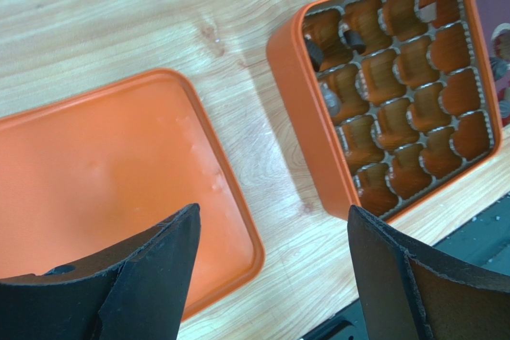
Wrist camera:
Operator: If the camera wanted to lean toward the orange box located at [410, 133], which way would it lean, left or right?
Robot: right
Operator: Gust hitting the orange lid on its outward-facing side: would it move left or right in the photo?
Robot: right
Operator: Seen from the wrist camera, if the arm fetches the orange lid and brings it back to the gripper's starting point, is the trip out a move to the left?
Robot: yes
